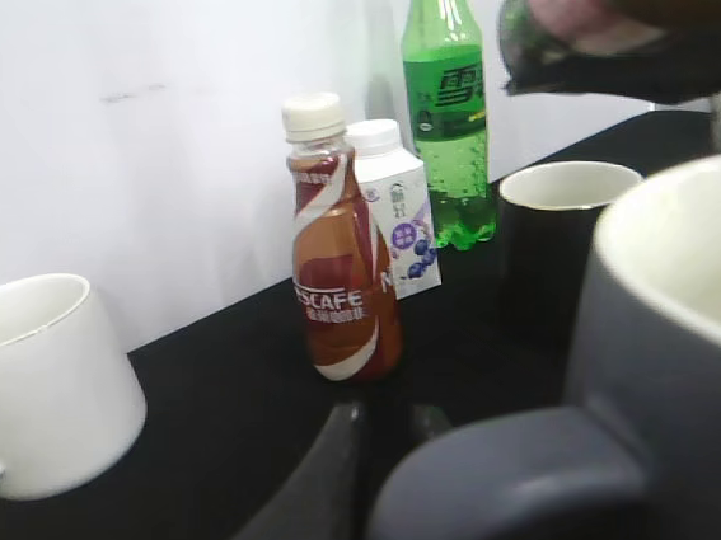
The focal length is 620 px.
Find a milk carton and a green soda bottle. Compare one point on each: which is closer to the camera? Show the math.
Milk carton: at (392, 210), depth ≈ 41.9 cm
Green soda bottle: at (448, 121), depth ≈ 46.3 cm
Depths: 41.9 < 46.3
Closer to the camera: milk carton
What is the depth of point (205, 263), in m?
0.46
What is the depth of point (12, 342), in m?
0.29
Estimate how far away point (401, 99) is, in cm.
53.4
